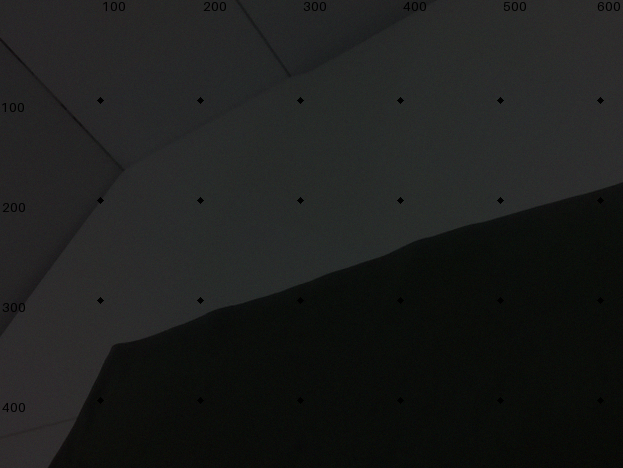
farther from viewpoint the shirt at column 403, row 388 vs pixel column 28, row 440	pixel column 28, row 440
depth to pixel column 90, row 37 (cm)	103
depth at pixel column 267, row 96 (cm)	102
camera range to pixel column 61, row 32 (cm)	104
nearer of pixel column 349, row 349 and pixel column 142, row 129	pixel column 349, row 349
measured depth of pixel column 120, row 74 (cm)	107
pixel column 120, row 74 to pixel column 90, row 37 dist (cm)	7
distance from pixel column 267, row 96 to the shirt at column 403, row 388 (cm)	72
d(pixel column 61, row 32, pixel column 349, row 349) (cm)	83
